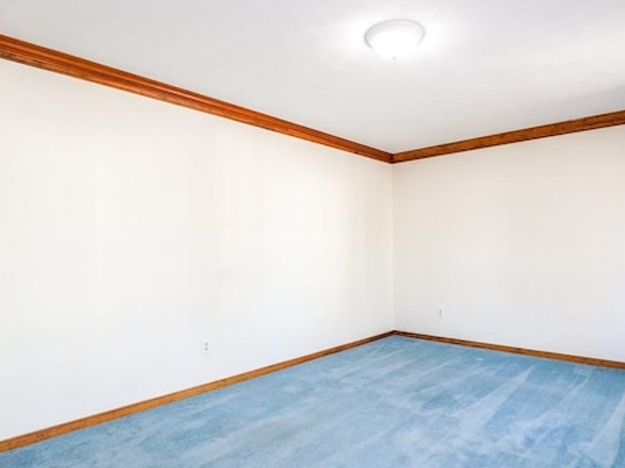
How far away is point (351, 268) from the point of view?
5.30 meters

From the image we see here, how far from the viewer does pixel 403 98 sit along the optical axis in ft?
12.2

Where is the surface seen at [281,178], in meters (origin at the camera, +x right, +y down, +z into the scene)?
(-0.32, -0.58, 4.48)

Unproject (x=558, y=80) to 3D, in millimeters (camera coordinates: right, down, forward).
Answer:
(2001, -1238, 3253)

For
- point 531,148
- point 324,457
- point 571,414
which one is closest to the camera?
point 324,457

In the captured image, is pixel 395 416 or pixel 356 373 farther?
pixel 356 373

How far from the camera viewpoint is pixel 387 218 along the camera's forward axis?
5877 millimetres

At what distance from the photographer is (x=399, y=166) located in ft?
19.3

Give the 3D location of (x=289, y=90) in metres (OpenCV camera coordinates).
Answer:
(-0.18, -1.21, 3.58)

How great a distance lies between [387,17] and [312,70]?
86 cm

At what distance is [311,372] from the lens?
416 cm

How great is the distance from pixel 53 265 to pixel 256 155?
2029 millimetres

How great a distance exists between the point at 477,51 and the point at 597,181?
241cm

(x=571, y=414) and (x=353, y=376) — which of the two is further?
(x=353, y=376)

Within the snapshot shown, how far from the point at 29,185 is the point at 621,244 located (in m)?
5.12

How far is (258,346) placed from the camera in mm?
4150

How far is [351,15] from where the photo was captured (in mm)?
2403

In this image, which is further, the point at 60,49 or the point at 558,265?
the point at 558,265

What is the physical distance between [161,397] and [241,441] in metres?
1.05

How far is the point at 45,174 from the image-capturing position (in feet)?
9.71

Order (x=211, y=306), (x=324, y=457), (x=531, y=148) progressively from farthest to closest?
1. (x=531, y=148)
2. (x=211, y=306)
3. (x=324, y=457)

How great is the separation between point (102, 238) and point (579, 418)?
12.2ft

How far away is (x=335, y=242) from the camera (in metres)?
5.10
